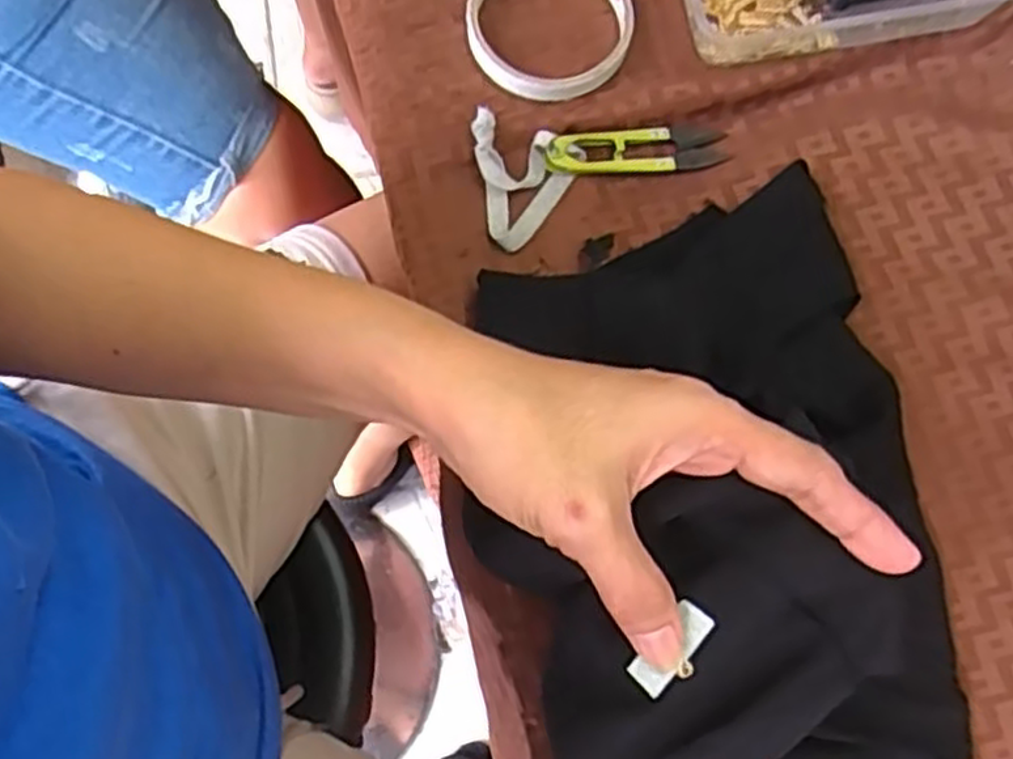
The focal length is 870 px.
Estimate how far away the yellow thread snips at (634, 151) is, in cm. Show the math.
Edge pixels: (542, 154), (724, 139)
Actual size: about 9.4 cm
Size in pixels = sqrt((724 - 542)^2 + (154 - 139)^2) = 183 px
Depth = focal length * actual size / size in pixels = 870 * 9.4 / 183 = 44.7 cm
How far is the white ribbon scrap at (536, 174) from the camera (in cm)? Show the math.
Edge pixels: (485, 105), (510, 253)
Actual size: about 7.5 cm
Size in pixels = sqrt((510 - 485)^2 + (253 - 105)^2) = 150 px
Depth = focal length * actual size / size in pixels = 870 * 7.5 / 150 = 43.5 cm
